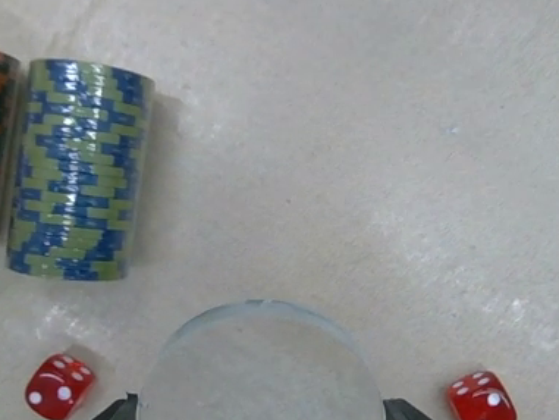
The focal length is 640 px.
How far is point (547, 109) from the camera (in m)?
0.22
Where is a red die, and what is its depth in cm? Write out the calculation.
Location: (480, 400)
Edges: (458, 418), (507, 393)
Apparent span = sqrt((507 - 458)**2 + (418 - 393)**2) = 55 px
Actual span ~ 1.8 cm
Distance = focal length * actual span / apparent span = 640 * 1.8 / 55 = 20.9 cm
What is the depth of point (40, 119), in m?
0.19
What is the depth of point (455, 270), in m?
0.22
